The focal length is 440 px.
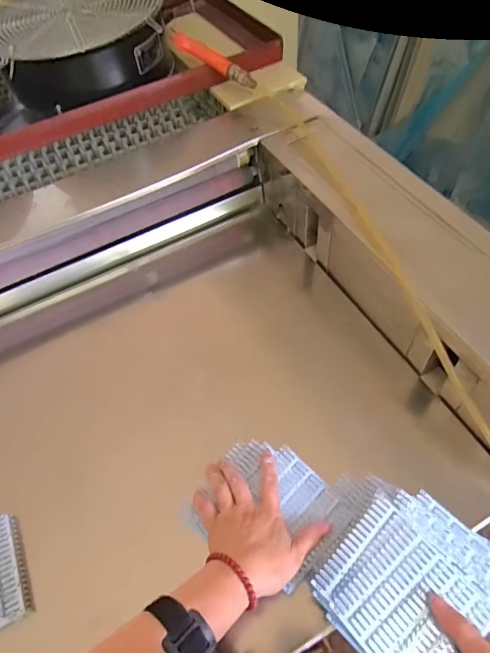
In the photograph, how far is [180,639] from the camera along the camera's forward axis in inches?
13.46

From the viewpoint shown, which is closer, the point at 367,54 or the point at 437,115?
the point at 437,115

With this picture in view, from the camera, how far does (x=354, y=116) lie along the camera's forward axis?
2.041m

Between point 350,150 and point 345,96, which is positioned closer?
point 350,150

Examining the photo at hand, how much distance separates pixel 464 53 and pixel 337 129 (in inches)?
45.72

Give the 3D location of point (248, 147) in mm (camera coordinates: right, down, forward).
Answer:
(5, -295, 719)

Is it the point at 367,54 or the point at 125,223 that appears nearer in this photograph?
the point at 125,223

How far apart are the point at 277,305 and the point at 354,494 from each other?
52.9cm

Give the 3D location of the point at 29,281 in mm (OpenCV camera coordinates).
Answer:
(-352, -74, 711)

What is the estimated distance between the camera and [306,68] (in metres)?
2.138

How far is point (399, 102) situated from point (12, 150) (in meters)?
1.586

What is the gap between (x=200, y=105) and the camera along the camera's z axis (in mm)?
900

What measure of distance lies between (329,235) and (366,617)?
0.468m

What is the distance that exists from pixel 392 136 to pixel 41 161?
1.500 metres

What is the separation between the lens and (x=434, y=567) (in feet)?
1.348

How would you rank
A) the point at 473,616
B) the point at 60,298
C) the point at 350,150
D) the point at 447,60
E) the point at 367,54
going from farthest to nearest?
the point at 367,54 > the point at 447,60 > the point at 60,298 > the point at 350,150 > the point at 473,616

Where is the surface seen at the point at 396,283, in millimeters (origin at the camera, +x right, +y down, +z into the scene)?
(185, -53, 532)

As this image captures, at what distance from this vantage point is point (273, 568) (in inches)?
16.15

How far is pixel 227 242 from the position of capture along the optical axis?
853mm

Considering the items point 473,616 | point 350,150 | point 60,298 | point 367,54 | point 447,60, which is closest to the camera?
point 473,616

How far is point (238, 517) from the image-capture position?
1.485 feet

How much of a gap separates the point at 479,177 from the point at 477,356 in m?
1.443

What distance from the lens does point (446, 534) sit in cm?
42.8
